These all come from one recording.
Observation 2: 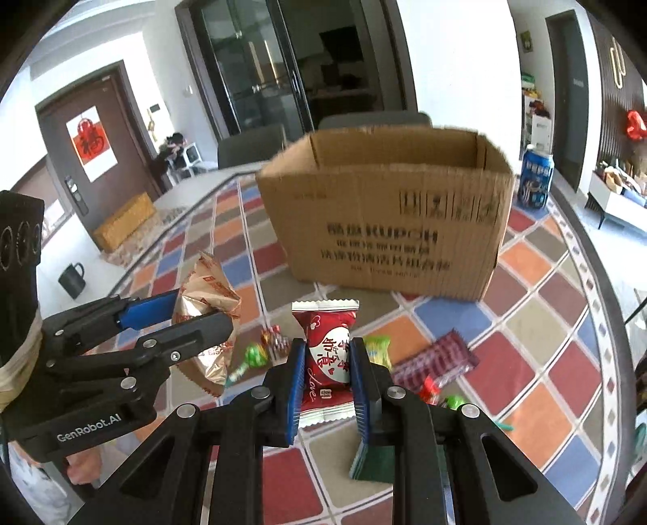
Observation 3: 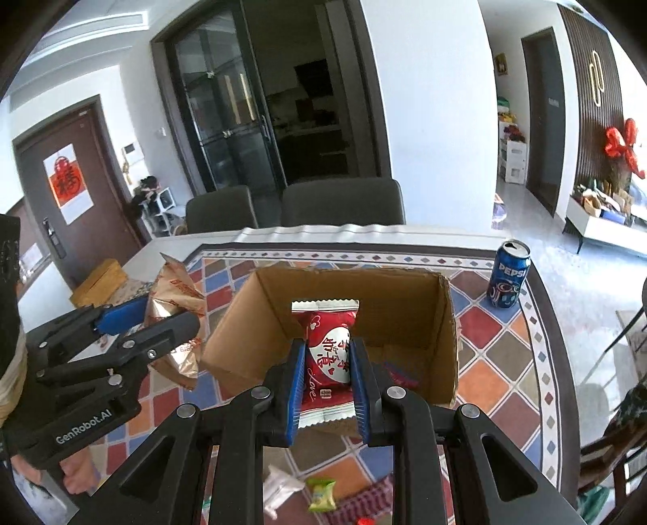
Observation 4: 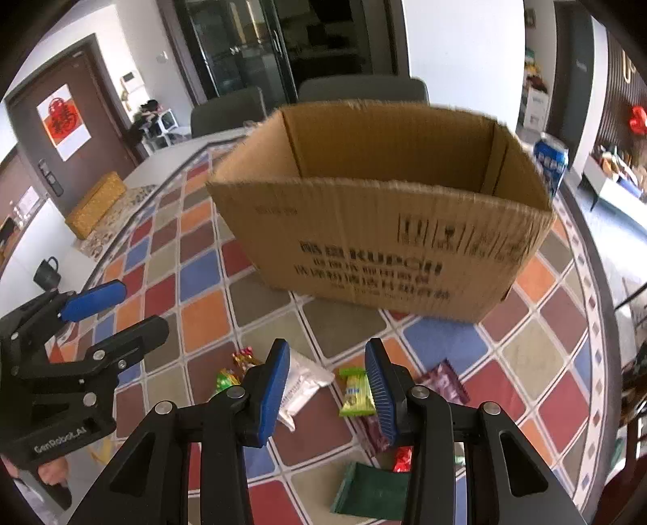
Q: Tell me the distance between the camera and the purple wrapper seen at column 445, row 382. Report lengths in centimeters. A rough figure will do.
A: 18 cm
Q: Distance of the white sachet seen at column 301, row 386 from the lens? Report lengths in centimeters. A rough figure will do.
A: 19 cm
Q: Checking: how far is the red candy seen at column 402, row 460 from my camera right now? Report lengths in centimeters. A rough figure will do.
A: 14 cm
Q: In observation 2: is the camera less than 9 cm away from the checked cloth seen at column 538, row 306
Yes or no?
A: no
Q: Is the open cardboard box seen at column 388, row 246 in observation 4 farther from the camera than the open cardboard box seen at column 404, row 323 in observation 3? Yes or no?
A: no
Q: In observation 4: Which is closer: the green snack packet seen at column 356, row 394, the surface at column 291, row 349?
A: the green snack packet seen at column 356, row 394
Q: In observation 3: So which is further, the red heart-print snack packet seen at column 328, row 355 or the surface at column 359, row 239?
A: the surface at column 359, row 239
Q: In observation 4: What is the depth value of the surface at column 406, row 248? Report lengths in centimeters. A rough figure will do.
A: 15 cm
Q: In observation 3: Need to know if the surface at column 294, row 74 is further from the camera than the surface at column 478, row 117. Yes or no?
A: yes
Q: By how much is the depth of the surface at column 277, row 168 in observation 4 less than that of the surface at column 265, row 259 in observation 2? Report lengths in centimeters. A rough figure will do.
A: 13 cm
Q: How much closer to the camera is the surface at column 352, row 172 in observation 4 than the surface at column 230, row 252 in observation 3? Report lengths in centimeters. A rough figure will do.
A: 42 cm
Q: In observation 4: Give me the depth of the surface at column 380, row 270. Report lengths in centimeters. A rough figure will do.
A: 18 cm
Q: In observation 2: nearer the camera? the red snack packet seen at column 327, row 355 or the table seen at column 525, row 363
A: the red snack packet
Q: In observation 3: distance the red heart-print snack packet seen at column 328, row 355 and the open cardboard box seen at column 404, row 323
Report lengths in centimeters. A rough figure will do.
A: 22 cm
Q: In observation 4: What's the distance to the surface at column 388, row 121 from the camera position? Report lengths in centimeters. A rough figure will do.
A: 21 cm
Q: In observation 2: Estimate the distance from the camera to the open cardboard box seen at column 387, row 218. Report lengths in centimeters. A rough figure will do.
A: 20 cm
